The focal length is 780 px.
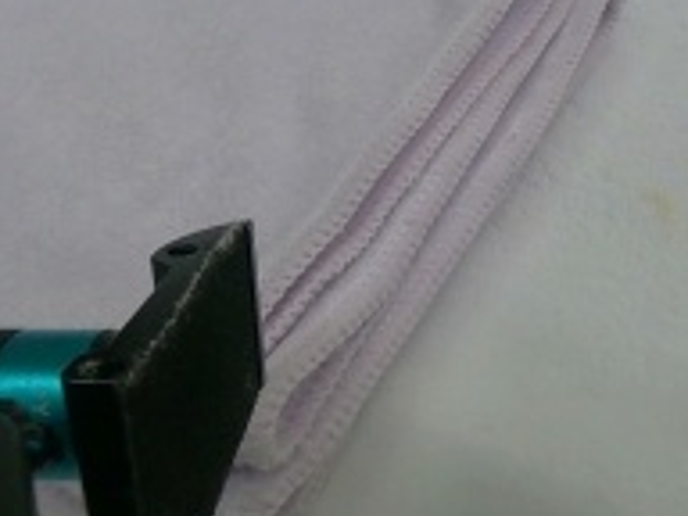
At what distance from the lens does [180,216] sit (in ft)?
0.60

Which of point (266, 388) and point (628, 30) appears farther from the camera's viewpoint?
point (628, 30)

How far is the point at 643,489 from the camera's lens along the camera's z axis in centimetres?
13.3

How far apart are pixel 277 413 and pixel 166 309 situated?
0.193 feet

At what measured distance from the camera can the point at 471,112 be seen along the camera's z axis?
17.6cm

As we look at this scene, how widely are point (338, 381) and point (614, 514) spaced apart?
2.17 inches

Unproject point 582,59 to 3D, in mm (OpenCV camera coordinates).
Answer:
(66, -55, 209)

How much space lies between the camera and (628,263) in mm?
164

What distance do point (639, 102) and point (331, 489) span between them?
127 mm

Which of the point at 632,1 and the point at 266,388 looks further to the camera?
the point at 632,1

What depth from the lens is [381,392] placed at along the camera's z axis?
0.15 metres

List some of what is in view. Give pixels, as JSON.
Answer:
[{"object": "towel", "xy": [209, 84]}]

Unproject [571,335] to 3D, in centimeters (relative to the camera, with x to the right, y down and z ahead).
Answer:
(4.6, 1.6, 15.5)

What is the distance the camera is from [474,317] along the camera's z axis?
0.16 metres

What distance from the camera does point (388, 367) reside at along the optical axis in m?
0.15

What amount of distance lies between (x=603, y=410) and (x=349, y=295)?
53 mm

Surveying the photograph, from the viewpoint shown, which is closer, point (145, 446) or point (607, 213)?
point (145, 446)

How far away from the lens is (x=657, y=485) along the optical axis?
133mm
